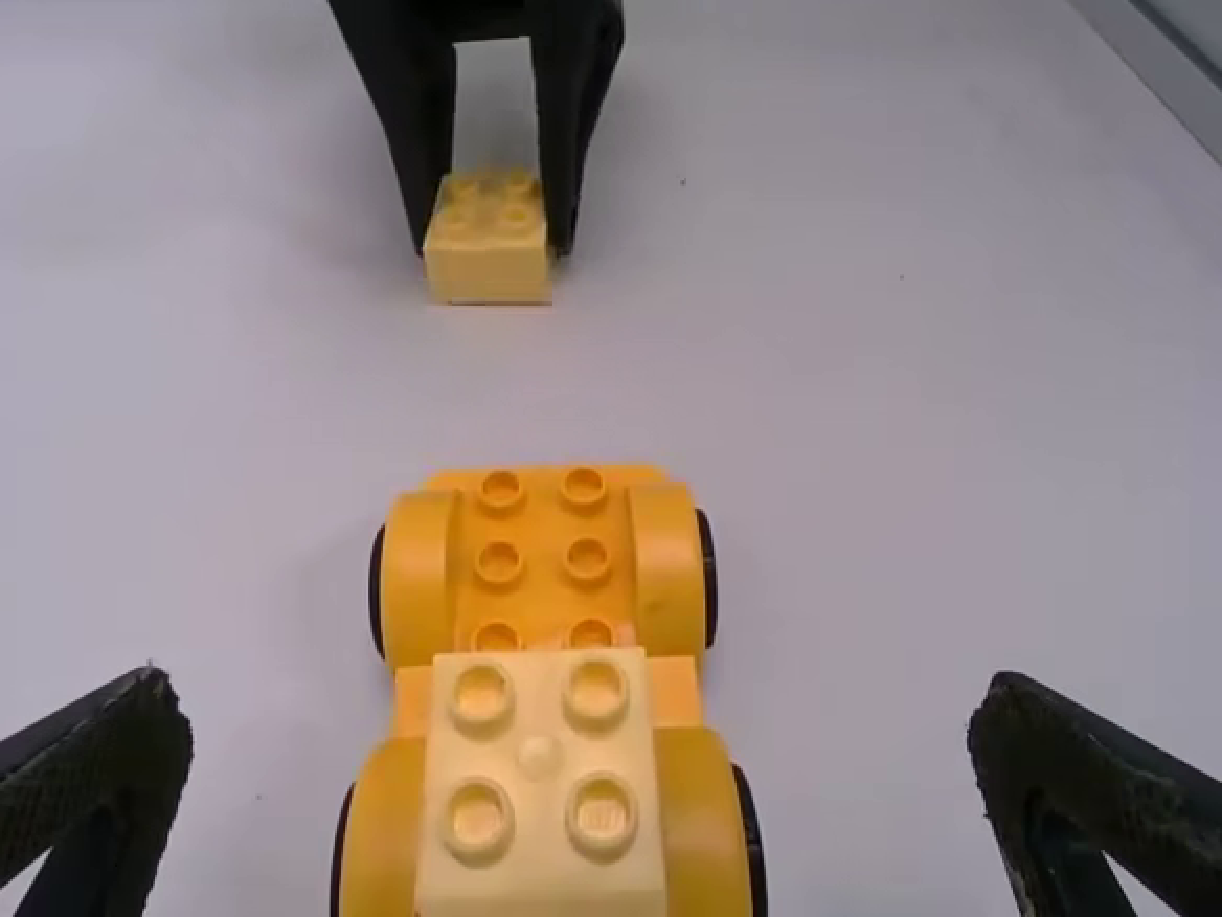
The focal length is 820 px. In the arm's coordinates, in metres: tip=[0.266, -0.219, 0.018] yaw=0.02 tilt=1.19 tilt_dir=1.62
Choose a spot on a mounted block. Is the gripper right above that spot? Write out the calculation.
Mounted block: pixel (542, 802)
Going straight down, the gripper lands at: (587, 778)
Offset right in the image ≈ -0.006 m
Offset up in the image ≈ -0.003 m
Image right, in the arm's axes = (cos(yaw), sin(yaw)) = (cos(0.02), sin(0.02)) = (1.000, 0.020)
Image up, in the arm's axes = (-sin(yaw), cos(yaw)) = (-0.020, 1.000)
Move = offset right × image right + offset up × image up = -0.006 × (1.000, 0.020) + (-0.003) × (-0.020, 1.000) = (-0.006, -0.003) m
New position = tip + move = (0.266, -0.219) + (-0.006, -0.003) = (0.260, -0.222) m
Length of the move = √((-0.006)² + (-0.003)²) = 0.007 m
Lined up (within 0.02 m)? 0.007 < 0.02, so yes
